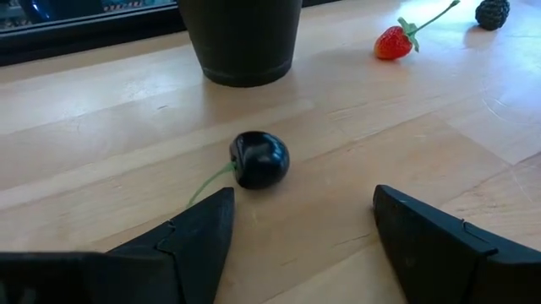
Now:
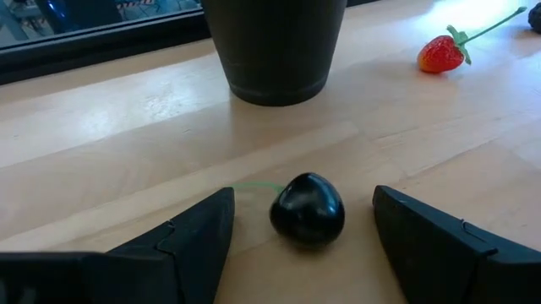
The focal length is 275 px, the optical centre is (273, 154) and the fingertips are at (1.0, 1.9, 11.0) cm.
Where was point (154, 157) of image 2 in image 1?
[129, 130]
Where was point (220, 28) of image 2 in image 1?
[192, 15]
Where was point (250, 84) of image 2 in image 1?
[221, 67]
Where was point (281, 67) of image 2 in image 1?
[246, 51]
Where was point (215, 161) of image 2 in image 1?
[185, 132]
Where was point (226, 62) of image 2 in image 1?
[198, 47]
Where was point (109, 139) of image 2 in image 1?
[89, 115]
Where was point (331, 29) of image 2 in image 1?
[292, 16]
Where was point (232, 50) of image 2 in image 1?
[204, 35]
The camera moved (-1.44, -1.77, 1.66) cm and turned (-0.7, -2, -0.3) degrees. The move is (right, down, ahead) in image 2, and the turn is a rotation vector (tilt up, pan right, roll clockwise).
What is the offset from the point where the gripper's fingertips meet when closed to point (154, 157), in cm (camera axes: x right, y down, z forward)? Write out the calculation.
Match in image 1: (129, 130)
Lens distortion: small
Without the rotation = (129, 130) rotated by (0.7, 2, 0.3) degrees = (141, 126)
Disparity in y = 126 - 157 = -31 px
Pixels from centre = 126 - 154 = -28 px
Depth = (focal length * move down - pixels from centre * move ahead) / disparity = (275 * (-1.77) - (-28) * 1.66) / (-31) = (-486.75 - (-46.48)) / (-31) = -440.27 / (-31) = 14.2 cm
Right of the camera = (x - centre x) * depth / focal length = (154 - 273) * 14.2 / 275 = -6.1 cm
Down from the camera = (y - centre y) * depth / focal length = (157 - 154) * 14.2 / 275 = 0.2 cm
Offset = (right, down, depth) - fingertips = (-6.1, 0.2, 14.2) - (1.0, 1.9, 11.0) = (-7.1, -1.7, 3.2) cm
Between the fingers? no
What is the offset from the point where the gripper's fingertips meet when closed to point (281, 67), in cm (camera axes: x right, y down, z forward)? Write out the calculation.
Match in image 1: (246, 51)
Lens distortion: small
Without the rotation = (246, 51) rotated by (0.7, 2, 0.3) degrees = (256, 47)
Disparity in x = 256 - 281 = -25 px
Pixels from centre = 256 - 273 = -17 px
Depth = (focal length * move right - pixels from centre * move ahead) / disparity = (275 * (-1.44) - (-17) * 1.66) / (-25) = (-396 - (-28.22)) / (-25) = -367.78 / (-25) = 14.7 cm
Right of the camera = (x - centre x) * depth / focal length = (281 - 273) * 14.7 / 275 = 0.4 cm
Down from the camera = (y - centre y) * depth / focal length = (67 - 154) * 14.7 / 275 = -4.7 cm
Offset = (right, down, depth) - fingertips = (0.4, -4.7, 14.7) - (1.0, 1.9, 11.0) = (-0.6, -6.6, 3.7) cm
Between the fingers? no
